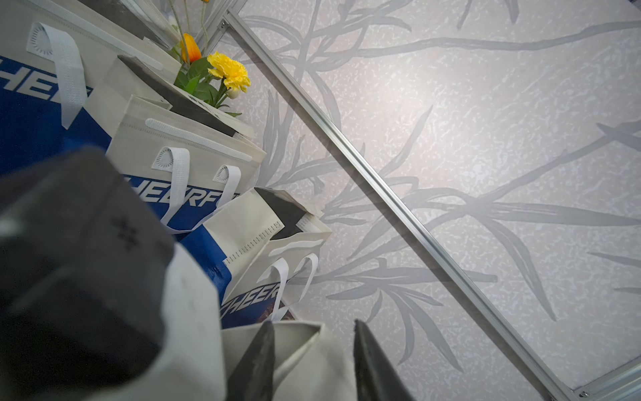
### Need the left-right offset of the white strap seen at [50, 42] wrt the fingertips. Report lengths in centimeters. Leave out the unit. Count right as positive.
-28.6

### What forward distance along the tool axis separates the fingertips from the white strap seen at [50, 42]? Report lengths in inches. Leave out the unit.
8.8

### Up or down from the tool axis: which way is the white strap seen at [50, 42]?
up

